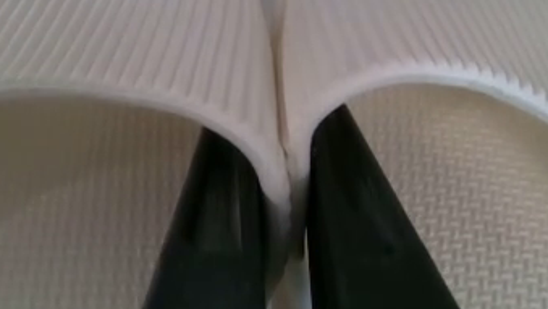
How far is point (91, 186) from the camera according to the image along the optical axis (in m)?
0.143

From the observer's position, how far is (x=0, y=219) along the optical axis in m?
0.135

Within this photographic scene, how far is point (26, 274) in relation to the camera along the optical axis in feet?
0.420

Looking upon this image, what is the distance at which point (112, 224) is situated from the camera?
0.450 ft

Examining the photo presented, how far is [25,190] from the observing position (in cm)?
13.8

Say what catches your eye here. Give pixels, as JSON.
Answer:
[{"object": "white slippers", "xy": [257, 71]}]

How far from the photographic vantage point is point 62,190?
0.142 m
